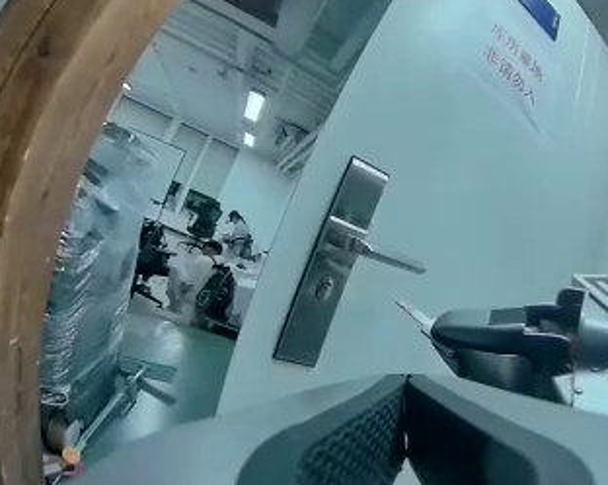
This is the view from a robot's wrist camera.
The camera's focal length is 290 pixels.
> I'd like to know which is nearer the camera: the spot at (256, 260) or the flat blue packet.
I can't tell, because I don't see any flat blue packet.
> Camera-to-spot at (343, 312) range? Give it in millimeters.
Approx. 481 millimeters.
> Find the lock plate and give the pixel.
(330, 267)
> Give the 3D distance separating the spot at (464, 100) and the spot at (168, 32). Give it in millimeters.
Approx. 3835 millimeters.
